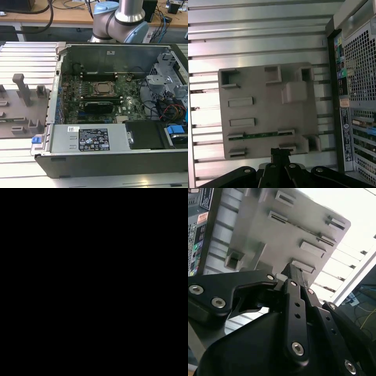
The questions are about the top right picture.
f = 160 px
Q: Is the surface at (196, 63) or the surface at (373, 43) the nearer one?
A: The surface at (373, 43)
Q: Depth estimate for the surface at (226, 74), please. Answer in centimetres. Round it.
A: 33 cm
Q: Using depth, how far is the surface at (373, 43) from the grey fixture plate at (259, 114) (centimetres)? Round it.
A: 25 cm
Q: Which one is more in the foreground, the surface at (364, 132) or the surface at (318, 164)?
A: The surface at (364, 132)
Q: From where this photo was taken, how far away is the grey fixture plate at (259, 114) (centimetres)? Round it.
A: 35 cm
